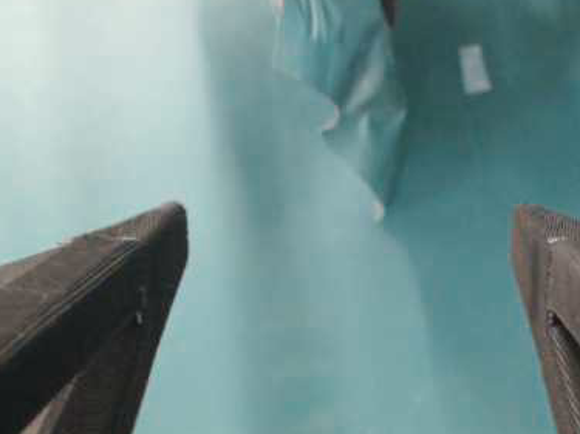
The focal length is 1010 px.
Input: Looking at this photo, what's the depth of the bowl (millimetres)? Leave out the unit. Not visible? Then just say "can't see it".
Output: can't see it
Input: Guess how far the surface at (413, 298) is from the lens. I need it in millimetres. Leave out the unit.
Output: 355
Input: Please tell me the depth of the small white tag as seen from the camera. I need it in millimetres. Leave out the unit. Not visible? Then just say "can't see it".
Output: 375
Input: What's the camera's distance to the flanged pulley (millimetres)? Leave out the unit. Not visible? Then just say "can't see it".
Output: can't see it
